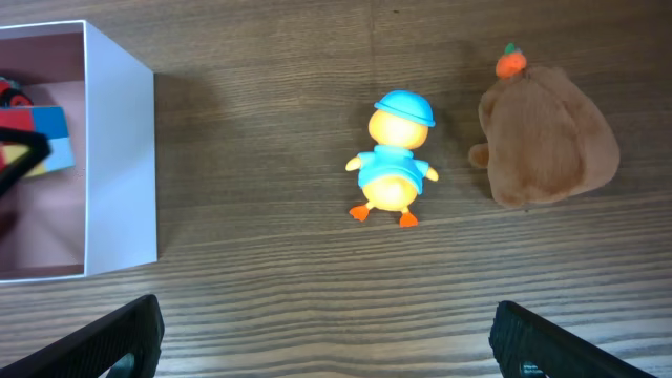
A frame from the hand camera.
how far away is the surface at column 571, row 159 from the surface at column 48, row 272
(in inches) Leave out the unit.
17.4
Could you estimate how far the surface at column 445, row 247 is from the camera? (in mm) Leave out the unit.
314
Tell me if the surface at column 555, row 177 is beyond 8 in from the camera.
Yes.
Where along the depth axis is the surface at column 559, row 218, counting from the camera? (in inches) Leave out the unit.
12.3
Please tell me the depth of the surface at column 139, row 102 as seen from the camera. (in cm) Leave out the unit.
31.3
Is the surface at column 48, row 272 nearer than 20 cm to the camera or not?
No.
